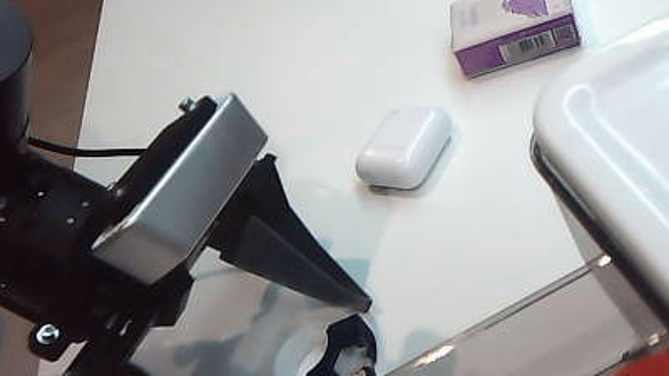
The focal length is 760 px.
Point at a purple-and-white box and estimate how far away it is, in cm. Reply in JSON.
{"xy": [509, 25], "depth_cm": 45.1}
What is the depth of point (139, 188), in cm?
25.3
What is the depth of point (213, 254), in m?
0.44
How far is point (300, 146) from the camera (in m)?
0.49
